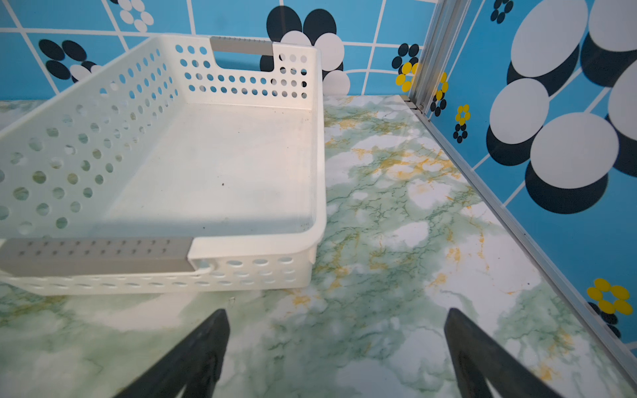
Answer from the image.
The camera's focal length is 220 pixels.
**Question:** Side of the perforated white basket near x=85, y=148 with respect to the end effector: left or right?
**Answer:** left

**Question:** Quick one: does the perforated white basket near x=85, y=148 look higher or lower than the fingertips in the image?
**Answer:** higher

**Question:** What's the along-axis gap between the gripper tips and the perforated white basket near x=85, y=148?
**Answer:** 11.4 cm

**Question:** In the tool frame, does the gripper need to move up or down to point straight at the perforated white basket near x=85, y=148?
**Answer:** up

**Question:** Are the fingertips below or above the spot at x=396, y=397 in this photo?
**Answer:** above

